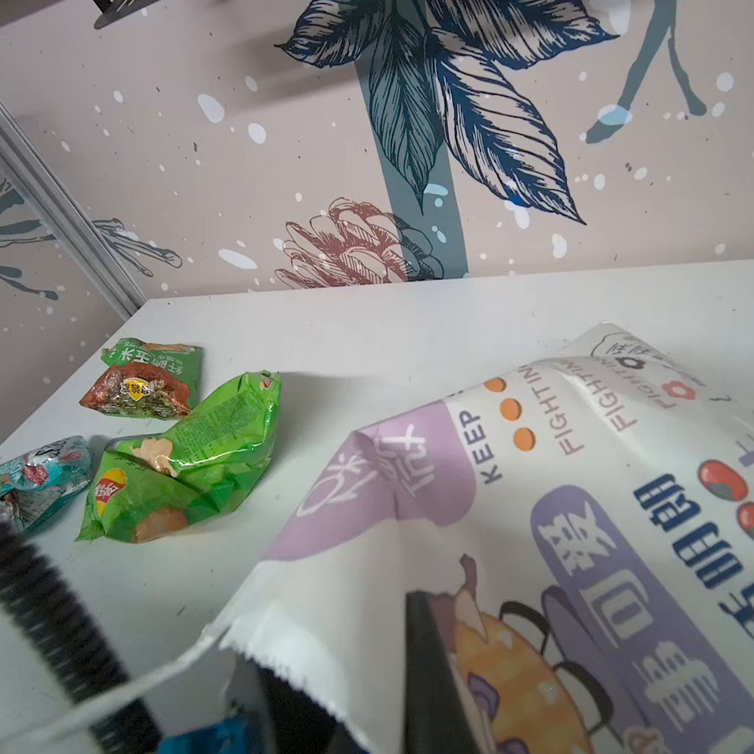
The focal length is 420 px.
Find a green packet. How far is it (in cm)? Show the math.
Position in the image: (181, 477)
Edges: (164, 432), (212, 517)
Size in pixels = sqrt((212 - 164)^2 + (517 - 432)^2) = 98 px
True size ≈ 8.1 cm
Distance from the camera = focal length * true size / size in pixels = 420 * 8.1 / 98 = 34.7 cm
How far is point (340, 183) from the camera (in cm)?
54.0
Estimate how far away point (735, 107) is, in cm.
38.0
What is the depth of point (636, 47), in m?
0.375
